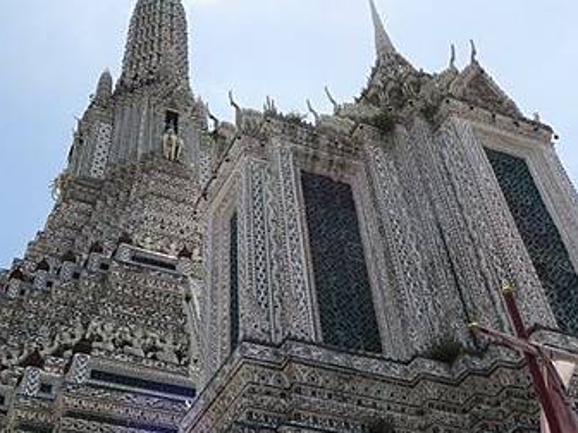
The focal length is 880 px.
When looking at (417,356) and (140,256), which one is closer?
(417,356)

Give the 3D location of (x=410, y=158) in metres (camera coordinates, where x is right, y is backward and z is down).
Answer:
(2.08, -15.24, -1.00)

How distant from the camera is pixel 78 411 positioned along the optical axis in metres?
16.3

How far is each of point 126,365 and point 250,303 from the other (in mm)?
7014

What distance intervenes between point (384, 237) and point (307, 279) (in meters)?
1.87

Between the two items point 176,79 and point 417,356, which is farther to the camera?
point 176,79

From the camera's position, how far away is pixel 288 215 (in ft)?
44.2

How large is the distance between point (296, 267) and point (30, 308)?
43.4 feet

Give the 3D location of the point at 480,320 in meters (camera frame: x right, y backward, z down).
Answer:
(2.55, -12.02, 1.38)

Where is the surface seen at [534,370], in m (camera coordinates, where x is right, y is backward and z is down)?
(2.05, -7.62, 1.29)

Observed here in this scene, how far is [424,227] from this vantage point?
1398cm

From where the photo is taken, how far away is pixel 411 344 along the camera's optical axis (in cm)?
1238

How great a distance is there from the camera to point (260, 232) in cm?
1298

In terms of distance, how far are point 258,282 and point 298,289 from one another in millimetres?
568

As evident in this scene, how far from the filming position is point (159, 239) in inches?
1042

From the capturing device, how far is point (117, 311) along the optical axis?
2137cm

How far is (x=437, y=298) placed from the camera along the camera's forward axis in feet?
42.1

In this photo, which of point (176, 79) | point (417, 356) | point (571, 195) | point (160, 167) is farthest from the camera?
point (176, 79)

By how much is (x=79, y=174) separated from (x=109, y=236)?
736cm

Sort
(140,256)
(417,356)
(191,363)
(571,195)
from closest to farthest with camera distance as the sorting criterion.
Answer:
(417,356) → (571,195) → (191,363) → (140,256)

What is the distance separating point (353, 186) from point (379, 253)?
1.88m

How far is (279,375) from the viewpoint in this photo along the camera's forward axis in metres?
10.9

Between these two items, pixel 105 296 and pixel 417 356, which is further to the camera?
pixel 105 296
